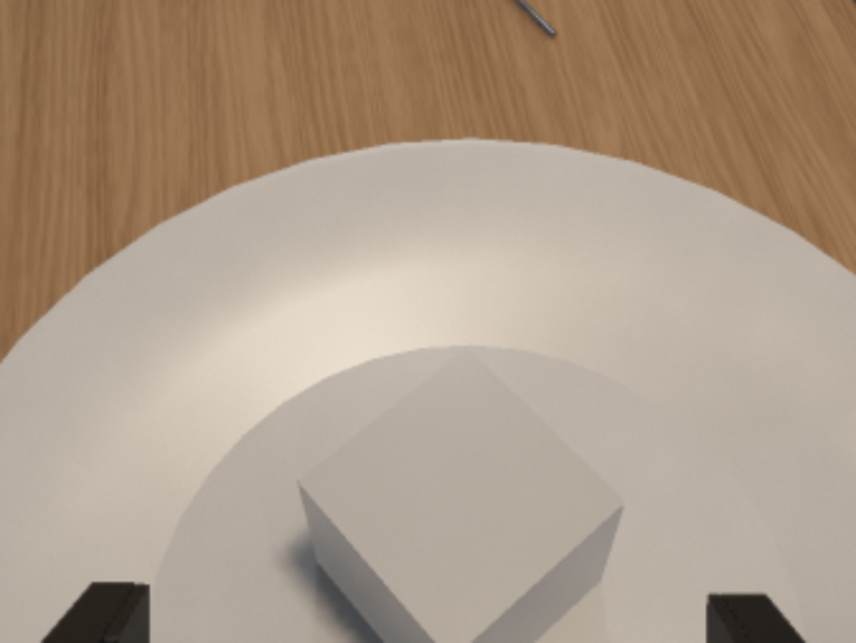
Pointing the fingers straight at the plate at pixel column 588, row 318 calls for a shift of 1.6 inches right and 0.4 inches up.
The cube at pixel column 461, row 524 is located 3.5 inches from the end effector's fingertips.
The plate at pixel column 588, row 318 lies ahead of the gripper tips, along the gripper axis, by 6.5 inches.
